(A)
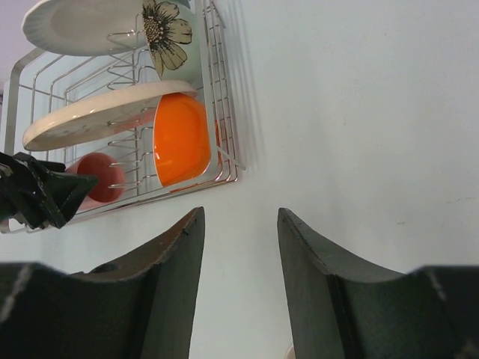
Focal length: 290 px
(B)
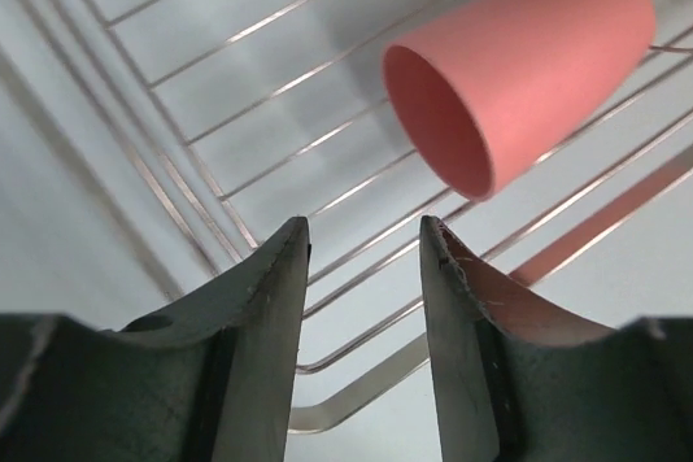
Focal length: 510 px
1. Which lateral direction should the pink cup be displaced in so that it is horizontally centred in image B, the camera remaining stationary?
left
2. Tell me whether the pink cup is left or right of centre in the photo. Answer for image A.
left
